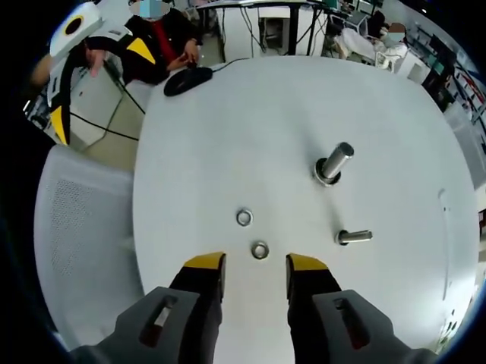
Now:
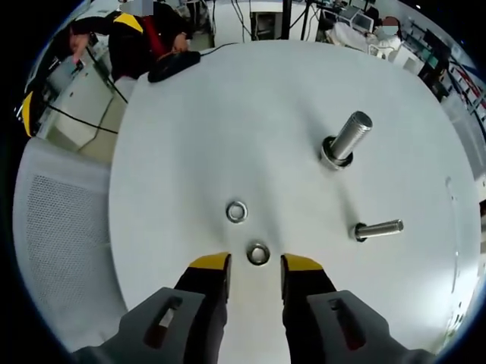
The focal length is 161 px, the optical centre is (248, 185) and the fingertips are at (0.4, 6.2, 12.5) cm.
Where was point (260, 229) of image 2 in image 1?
[262, 232]
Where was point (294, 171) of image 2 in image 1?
[291, 187]
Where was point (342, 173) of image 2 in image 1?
[331, 189]
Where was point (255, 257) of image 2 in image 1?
[258, 252]
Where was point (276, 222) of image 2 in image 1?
[274, 227]
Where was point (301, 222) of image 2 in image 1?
[295, 227]
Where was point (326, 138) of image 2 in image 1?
[320, 159]
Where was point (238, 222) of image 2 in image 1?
[245, 226]
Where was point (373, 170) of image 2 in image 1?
[361, 185]
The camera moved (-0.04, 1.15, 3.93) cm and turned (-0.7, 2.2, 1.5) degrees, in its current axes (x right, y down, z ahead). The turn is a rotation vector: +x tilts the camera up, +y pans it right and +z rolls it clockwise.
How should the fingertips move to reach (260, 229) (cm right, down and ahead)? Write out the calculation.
Same point in image 1: (262, 232)
Lens distortion: small
Without the rotation = (262, 232) rotated by (0.7, -2.2, -1.5) degrees = (257, 229)
Shift in x = 257 - 260 = -3 px, too small to triangulate
Depth ≈ 13.5 cm
Right of the camera = (x - centre x) × depth / focal length = (260 - 248) × 13.5 / 161 = 1.0 cm
Down from the camera = (y - centre y) × depth / focal length = (229 - 185) × 13.5 / 161 = 3.7 cm
Offset = (right, down, depth) - fingertips = (1.0, 3.7, 13.5) - (0.4, 6.2, 12.5) = (0.6, -2.5, 1.0) cm
Between the fingers? no
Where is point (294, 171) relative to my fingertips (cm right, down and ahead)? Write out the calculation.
Same point in image 1: (291, 187)
Lens distortion: small
Without the rotation = (291, 187) rotated by (0.7, -2.2, -1.5) degrees = (284, 184)
Shift in y = 184 - 171 = 13 px
Pixels from centre = 184 - 185 = -1 px
Depth = (focal length × move down - pixels from centre × move ahead) / shift = (161 × 1.15 - (-1) × 3.93) / 13 = (185.15 - (-3.93)) / 13 = 189.08 / 13 = 14.5 cm
Right of the camera = (x - centre x) × depth / focal length = (294 - 248) × 14.5 / 161 = 4.1 cm
Down from the camera = (y - centre y) × depth / focal length = (171 - 185) × 14.5 / 161 = -1.3 cm
Offset = (right, down, depth) - fingertips = (4.1, -1.3, 14.5) - (0.4, 6.2, 12.5) = (3.7, -7.5, 2.0) cm
Between the fingers? no
